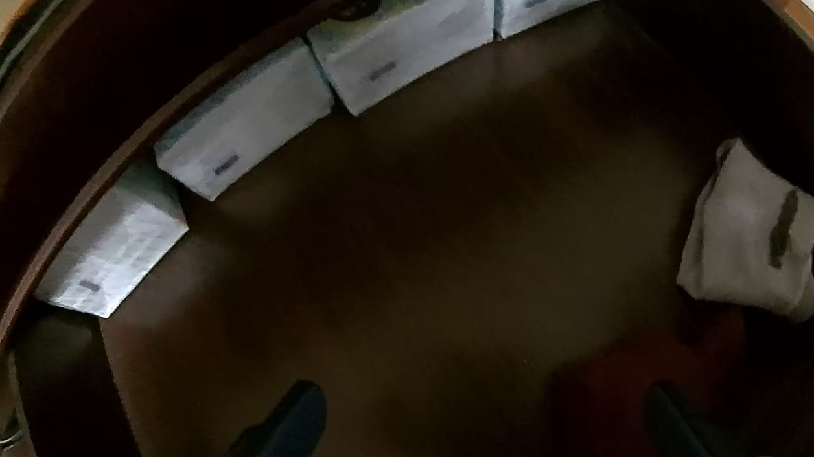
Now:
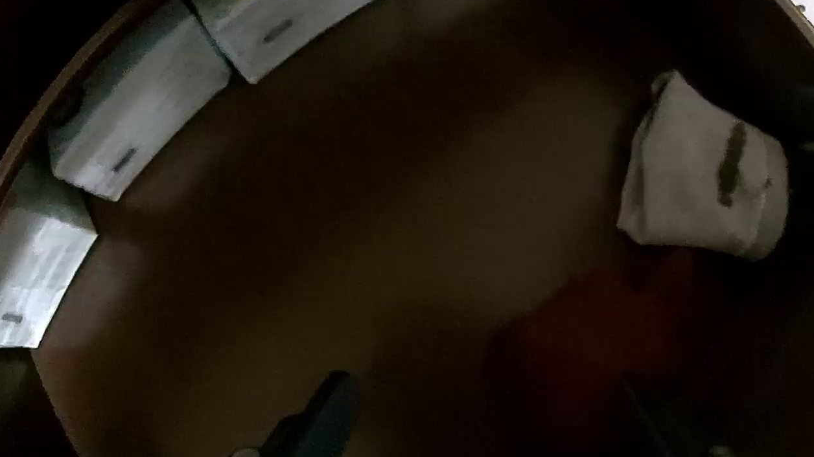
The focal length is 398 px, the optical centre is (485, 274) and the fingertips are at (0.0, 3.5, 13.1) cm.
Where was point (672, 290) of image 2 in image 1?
[723, 346]
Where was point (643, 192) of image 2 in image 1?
[702, 250]
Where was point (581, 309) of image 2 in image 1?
[635, 354]
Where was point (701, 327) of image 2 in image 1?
[745, 382]
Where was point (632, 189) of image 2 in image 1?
[693, 247]
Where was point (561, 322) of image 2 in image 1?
[615, 364]
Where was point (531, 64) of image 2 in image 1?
[608, 124]
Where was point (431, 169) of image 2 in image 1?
[512, 213]
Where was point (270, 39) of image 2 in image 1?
[374, 77]
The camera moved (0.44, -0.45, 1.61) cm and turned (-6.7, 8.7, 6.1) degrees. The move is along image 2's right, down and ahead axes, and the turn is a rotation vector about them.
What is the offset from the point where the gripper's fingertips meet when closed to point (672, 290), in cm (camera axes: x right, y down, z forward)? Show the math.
Match in image 1: (723, 346)
Lens distortion: too large to triangulate
Estimated depth ~ 15.2 cm
Right of the camera ~ 7.8 cm
Down from the camera ~ 0.7 cm
Offset = (right, down, depth) - fingertips = (7.8, 0.7, 15.2) - (0.0, 3.5, 13.1) = (7.8, -2.8, 2.1) cm
Between the fingers? no
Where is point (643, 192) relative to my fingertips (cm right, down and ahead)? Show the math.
Match in image 1: (702, 250)
Lens distortion: too large to triangulate
Estimated depth ~ 15.1 cm
Right of the camera ~ 6.5 cm
Down from the camera ~ -3.3 cm
Offset = (right, down, depth) - fingertips = (6.5, -3.3, 15.1) - (0.0, 3.5, 13.1) = (6.5, -6.8, 2.0) cm
Between the fingers? no
